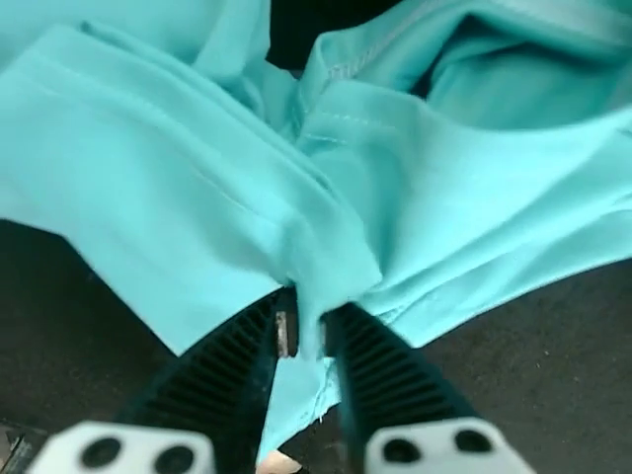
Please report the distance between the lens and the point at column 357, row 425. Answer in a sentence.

Relative to the camera, the point at column 357, row 425 sits at a depth of 3.3 inches.

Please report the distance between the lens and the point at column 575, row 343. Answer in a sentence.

Relative to the camera, the point at column 575, row 343 sits at a depth of 7.9 inches.

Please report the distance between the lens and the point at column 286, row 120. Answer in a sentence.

Relative to the camera, the point at column 286, row 120 sits at a depth of 5.7 inches.

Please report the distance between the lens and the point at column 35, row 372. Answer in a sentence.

Relative to the camera, the point at column 35, row 372 sits at a depth of 9.4 inches.

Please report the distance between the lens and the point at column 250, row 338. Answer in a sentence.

Relative to the camera, the point at column 250, row 338 sits at a depth of 4.3 inches.

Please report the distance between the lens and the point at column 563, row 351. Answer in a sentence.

Relative to the camera, the point at column 563, row 351 sits at a depth of 8.0 inches.

